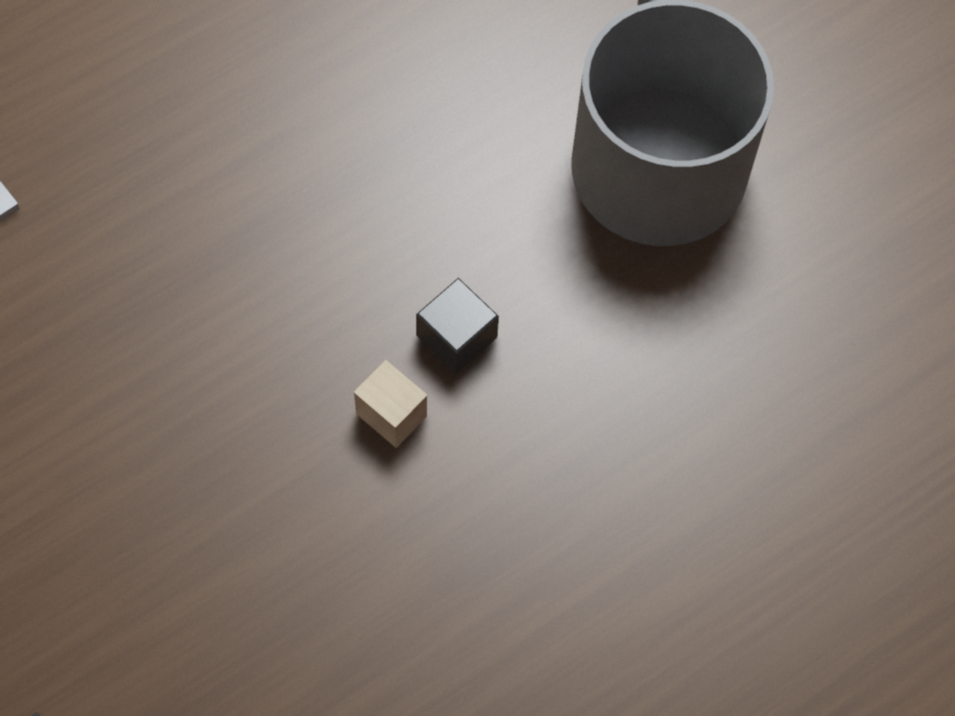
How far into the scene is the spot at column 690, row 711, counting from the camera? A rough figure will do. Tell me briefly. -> 37 inches.
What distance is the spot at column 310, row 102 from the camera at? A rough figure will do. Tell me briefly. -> I'd say 41 inches.
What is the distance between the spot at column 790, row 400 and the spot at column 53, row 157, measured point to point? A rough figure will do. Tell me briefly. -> roughly 15 inches
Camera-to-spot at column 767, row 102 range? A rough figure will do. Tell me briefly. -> The spot at column 767, row 102 sits about 38 inches away.
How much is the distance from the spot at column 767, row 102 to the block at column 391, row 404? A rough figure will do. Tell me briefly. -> Close to 9 inches.
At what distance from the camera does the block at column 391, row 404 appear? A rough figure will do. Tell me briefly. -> Depth: 38 inches.
